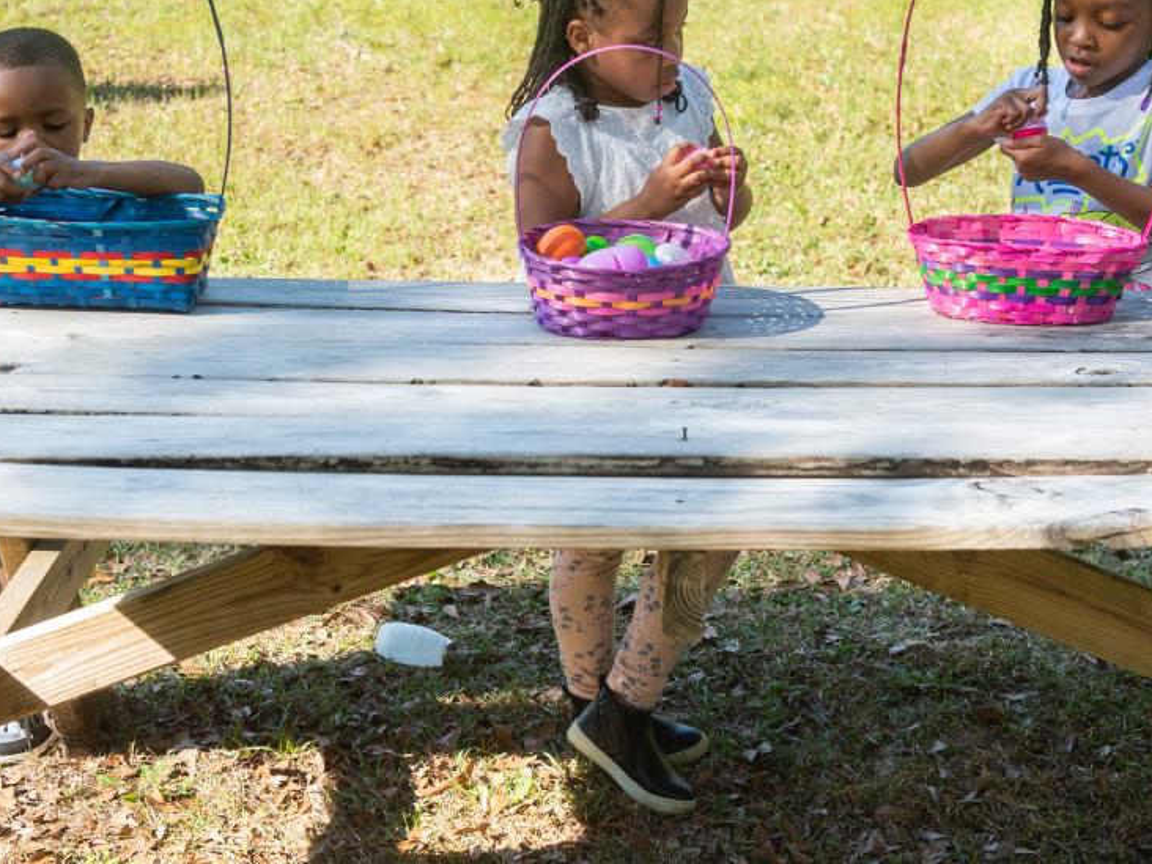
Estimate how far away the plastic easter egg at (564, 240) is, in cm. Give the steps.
Edges: (536, 244), (586, 244)
Physical size ≈ 7.8 cm
Apparent size = 586 - 536 = 50 px
Focal length ≈ 1590 px
Distance = focal length · physical size / apparent size = 1590 · 7.8 / 50 = 248.0 cm
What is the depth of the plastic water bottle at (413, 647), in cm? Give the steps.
Edges: (374, 636), (448, 651)
Physical size ≈ 15.8 cm
Apparent size = √((448 - 374)² + (651 - 636)²) = 76 px
Distance = focal length · physical size / apparent size = 1590 · 15.8 / 76 = 330.6 cm
